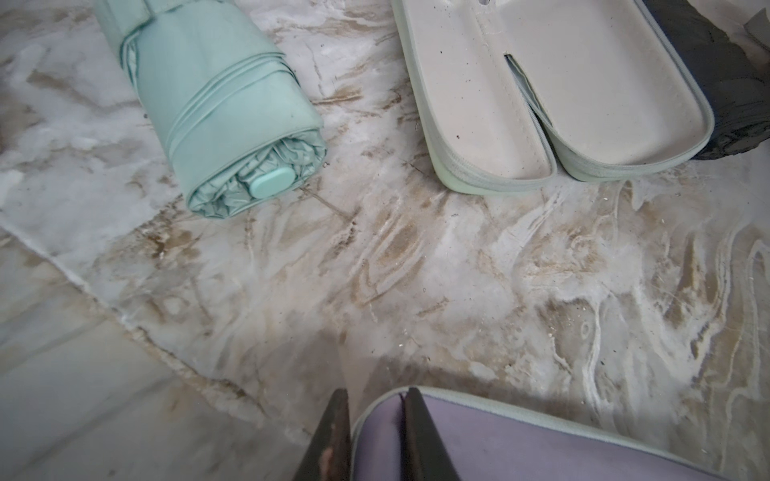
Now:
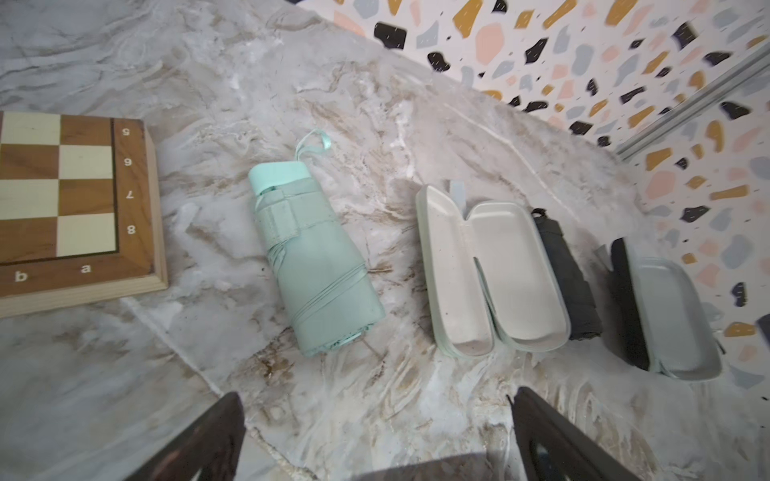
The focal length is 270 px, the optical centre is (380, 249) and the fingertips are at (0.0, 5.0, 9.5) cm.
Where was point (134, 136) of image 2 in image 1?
out of view
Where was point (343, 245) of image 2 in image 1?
[234, 29]
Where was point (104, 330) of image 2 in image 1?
out of view
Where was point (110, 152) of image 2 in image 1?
out of view
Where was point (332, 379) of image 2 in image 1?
[266, 253]
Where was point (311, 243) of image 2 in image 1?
[177, 33]
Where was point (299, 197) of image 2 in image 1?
out of view
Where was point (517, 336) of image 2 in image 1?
[600, 159]
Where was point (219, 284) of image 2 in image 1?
[79, 142]
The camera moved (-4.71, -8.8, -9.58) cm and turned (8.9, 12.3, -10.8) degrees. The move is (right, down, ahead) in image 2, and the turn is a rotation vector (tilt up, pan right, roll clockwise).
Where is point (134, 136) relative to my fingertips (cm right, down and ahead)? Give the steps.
In image 1: out of view, so can't triangulate
Depth by eye ≈ 19.7 cm
Right of the camera ≈ -17.9 cm
Down from the camera ≈ -7.8 cm
From the fingertips = (right, down, depth) - fingertips = (-17.9, -7.8, 19.7) - (0.0, 5.0, 9.5) = (-17.9, -12.8, 10.2) cm
Would closing now pinch that exact spot? no
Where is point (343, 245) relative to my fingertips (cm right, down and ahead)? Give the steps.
In image 1: (234, 29)
Lens distortion: small
Corrected for the turn = (234, 29) rotated by (-8.9, -12.3, 10.8) degrees = (216, 42)
Disparity in y = 42 - 245 = -203 px
Pixels from centre = 42 - 249 = -207 px
Depth = (focal length × move down - pixels from centre × move ahead) / disparity = (270 × (-8.8) - (-207) × (-9.58)) / (-203) = (-2376 - 1983.06) / (-203) = -4359.06 / (-203) = 21.5 cm
Right of the camera = (x - centre x) × depth / focal length = (343 - 380) × 21.5 / 270 = -2.9 cm
Down from the camera = (y - centre y) × depth / focal length = (245 - 249) × 21.5 / 270 = -0.3 cm
From the fingertips = (right, down, depth) - fingertips = (-2.9, -0.3, 21.5) - (0.0, 5.0, 9.5) = (-2.9, -5.3, 12.0) cm
Would closing now pinch that exact spot? no
